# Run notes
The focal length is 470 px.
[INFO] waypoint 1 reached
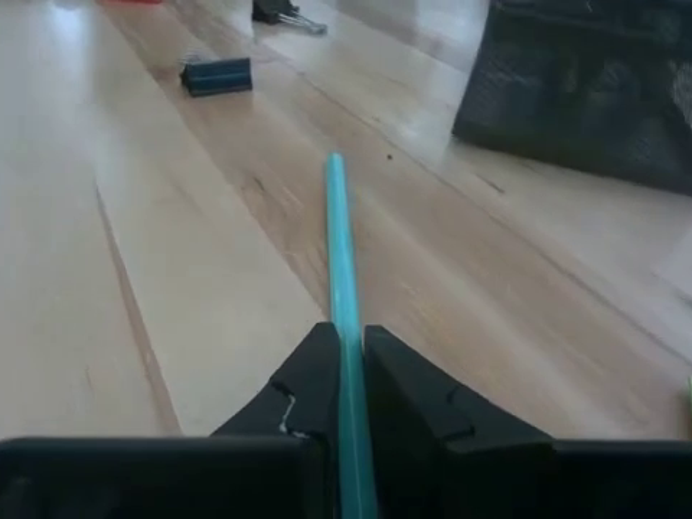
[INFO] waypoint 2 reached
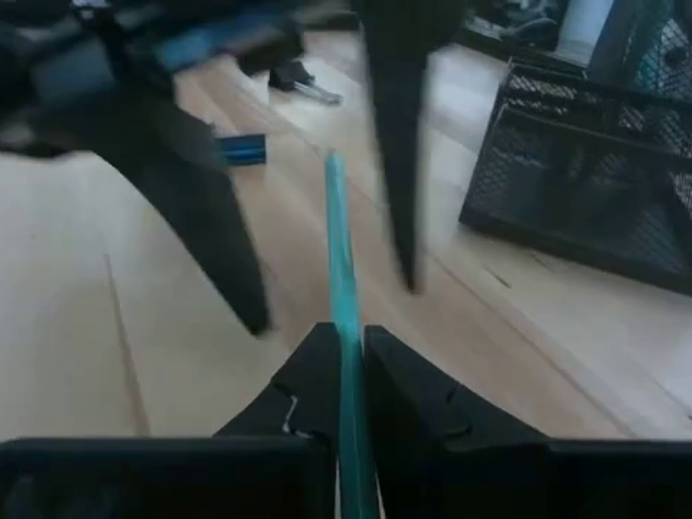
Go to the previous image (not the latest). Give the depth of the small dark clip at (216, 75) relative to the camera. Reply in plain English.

226 millimetres or so.

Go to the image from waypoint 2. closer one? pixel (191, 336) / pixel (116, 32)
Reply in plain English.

The closer one is pixel (116, 32).

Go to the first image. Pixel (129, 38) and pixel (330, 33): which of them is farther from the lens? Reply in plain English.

That's pixel (330, 33).

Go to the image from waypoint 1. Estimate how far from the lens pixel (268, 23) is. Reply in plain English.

Maybe 334 millimetres.

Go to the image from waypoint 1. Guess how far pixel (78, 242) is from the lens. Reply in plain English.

Looks like 133 millimetres.

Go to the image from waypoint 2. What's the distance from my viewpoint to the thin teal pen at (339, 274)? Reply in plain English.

I'd say 135 millimetres.

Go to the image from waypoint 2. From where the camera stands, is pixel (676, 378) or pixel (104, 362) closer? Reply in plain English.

Pretty sure it's pixel (104, 362).

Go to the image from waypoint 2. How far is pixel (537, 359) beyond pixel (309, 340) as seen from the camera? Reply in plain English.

62 millimetres.

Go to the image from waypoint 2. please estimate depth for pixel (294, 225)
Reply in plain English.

Somewhere near 203 millimetres.

